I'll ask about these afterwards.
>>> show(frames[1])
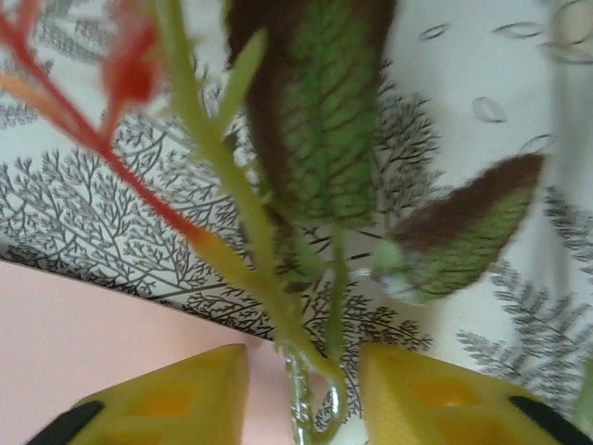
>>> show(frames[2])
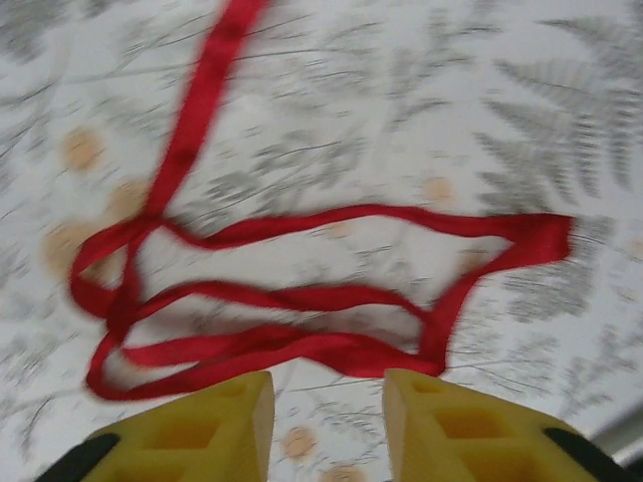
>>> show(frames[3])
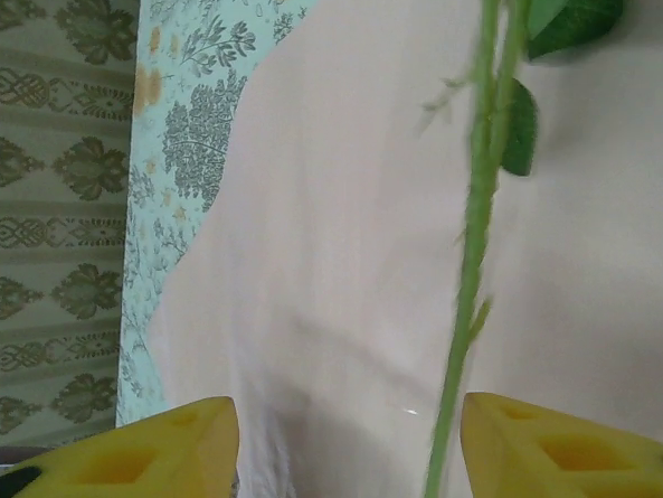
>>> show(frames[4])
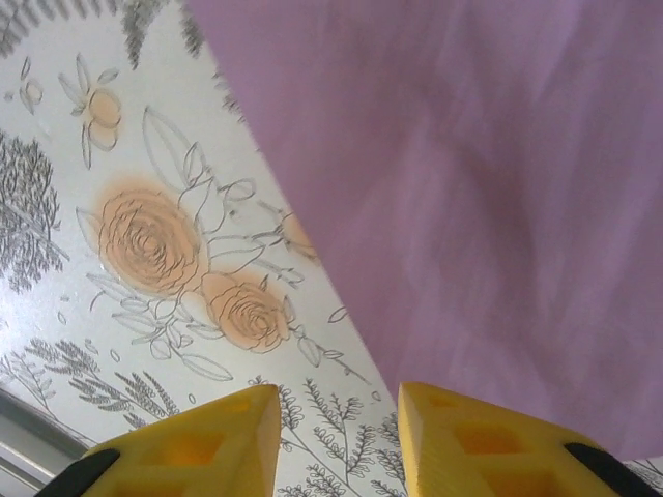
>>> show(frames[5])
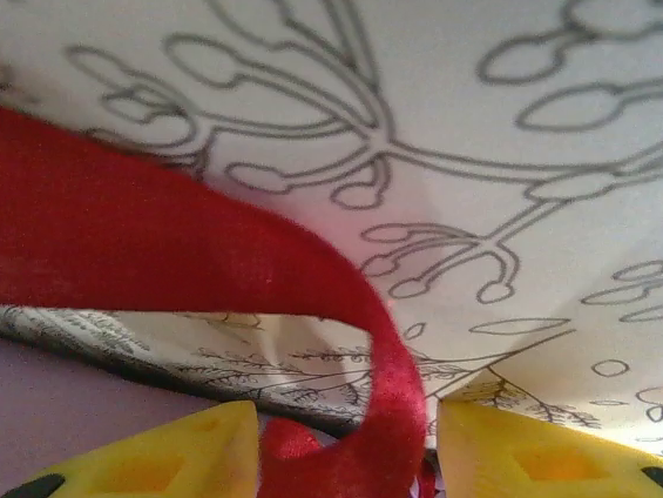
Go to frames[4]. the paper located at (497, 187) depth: 4.2 inches
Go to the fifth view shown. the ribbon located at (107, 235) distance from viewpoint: 1.7 inches
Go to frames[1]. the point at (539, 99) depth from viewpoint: 2.7 inches
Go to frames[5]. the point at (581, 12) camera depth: 0.9 inches
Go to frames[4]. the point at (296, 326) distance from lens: 5.3 inches
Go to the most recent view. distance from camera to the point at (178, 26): 1.1 inches
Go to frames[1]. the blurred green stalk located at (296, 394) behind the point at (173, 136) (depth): 0.9 inches
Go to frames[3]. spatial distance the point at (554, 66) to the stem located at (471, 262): 2.6 inches
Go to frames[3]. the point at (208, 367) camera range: 12.4 inches
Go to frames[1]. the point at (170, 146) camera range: 3.0 inches
